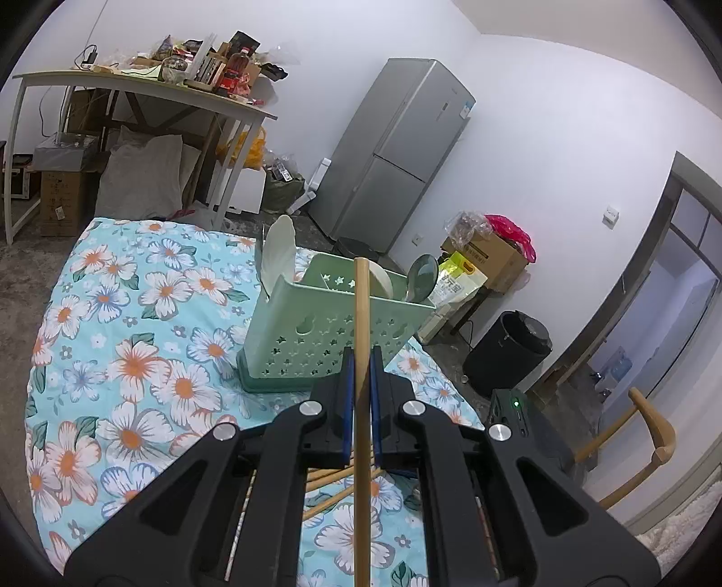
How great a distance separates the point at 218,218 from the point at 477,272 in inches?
52.40

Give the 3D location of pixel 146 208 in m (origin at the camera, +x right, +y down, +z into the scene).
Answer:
(-1.102, -0.402, 1.055)

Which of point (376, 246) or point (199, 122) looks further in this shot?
point (376, 246)

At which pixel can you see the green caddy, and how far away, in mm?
[316, 334], 246 mm

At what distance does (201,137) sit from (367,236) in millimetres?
1482

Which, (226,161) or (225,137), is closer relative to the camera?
(226,161)

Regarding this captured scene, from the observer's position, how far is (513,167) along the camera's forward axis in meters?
1.69

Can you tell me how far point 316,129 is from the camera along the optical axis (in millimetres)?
2013

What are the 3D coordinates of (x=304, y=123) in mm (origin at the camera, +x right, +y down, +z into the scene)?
(-476, -1326, 1941)

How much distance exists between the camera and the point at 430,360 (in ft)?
1.55

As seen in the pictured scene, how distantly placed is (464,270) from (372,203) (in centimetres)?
91.1

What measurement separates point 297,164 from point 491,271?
1693mm

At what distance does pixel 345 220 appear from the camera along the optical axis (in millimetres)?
2046

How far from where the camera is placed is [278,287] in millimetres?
206

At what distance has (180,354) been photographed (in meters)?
0.22

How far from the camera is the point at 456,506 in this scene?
1.66 inches

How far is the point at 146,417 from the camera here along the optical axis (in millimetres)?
151

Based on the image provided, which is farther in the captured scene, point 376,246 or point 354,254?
point 376,246
